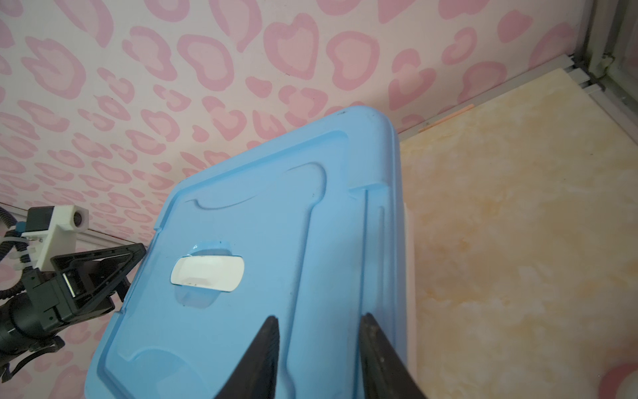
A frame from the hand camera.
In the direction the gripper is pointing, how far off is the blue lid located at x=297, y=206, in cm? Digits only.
6.9

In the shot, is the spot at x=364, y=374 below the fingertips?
yes

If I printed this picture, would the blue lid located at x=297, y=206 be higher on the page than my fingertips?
yes

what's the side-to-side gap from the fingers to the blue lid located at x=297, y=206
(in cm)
1.1 left

